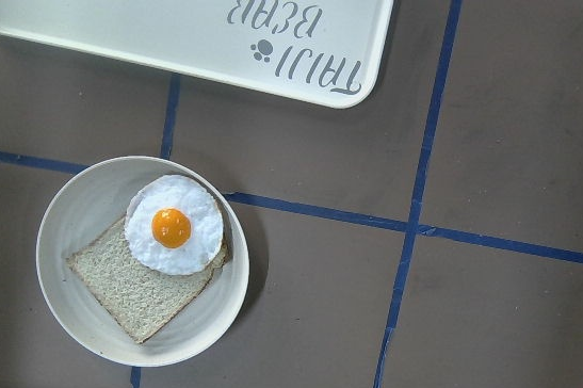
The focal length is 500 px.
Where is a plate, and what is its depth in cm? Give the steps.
Pixel: (95, 197)
Edges: (36, 261), (247, 261)
Apparent span = 247 − 36 = 211 px
True span ≈ 19.8 cm
Distance = focal length × true span ÷ apparent span = 500 × 19.8 ÷ 211 = 46.9 cm
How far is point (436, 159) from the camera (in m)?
0.478
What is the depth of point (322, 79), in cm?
46.7
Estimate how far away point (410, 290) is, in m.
0.497
